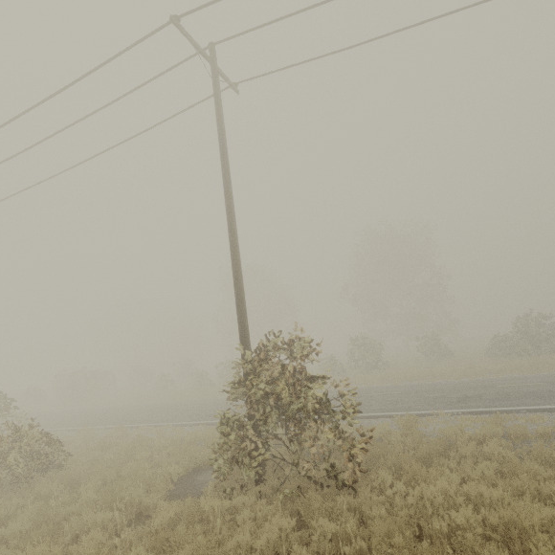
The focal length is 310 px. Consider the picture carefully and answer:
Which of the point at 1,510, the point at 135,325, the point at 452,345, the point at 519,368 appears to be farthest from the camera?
the point at 135,325

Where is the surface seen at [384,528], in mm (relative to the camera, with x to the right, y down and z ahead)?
(1579, 3725, 4398)

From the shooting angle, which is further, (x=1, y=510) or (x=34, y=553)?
(x=1, y=510)

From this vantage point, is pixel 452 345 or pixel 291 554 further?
pixel 452 345

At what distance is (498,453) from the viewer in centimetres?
677

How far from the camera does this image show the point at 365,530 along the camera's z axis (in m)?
5.19

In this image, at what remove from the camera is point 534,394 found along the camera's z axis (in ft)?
37.0

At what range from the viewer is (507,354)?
24037mm

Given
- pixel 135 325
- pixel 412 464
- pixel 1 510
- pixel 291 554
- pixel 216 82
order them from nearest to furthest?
pixel 291 554, pixel 412 464, pixel 1 510, pixel 216 82, pixel 135 325

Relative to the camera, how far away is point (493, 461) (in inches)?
259

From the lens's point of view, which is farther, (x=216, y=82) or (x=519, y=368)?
(x=519, y=368)

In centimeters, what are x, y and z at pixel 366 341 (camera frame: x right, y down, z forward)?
(817, 595, 2782)

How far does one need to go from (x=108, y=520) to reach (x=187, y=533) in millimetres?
2081

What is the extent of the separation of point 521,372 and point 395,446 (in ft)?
47.4

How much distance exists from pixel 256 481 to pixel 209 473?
9.77 feet

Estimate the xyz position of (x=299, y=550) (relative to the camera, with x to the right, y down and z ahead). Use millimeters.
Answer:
(347, 4190, 4580)

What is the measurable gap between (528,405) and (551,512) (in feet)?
25.5

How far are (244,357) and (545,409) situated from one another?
10.3m

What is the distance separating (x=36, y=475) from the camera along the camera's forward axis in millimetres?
9028

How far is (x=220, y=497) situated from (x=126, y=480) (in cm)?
255

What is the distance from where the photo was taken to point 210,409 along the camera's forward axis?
57.0 feet

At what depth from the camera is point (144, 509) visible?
708 centimetres
